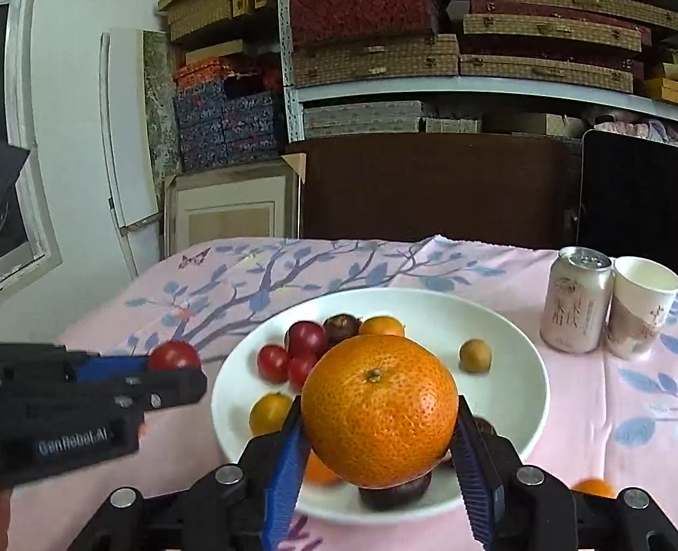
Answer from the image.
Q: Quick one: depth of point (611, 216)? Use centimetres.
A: 80.2 cm
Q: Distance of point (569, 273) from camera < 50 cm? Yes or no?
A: yes
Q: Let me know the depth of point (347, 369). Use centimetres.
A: 9.6 cm
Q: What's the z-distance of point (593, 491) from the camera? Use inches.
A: 5.6 in
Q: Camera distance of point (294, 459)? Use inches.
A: 3.5 in
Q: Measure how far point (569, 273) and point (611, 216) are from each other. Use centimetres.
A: 76.4 cm
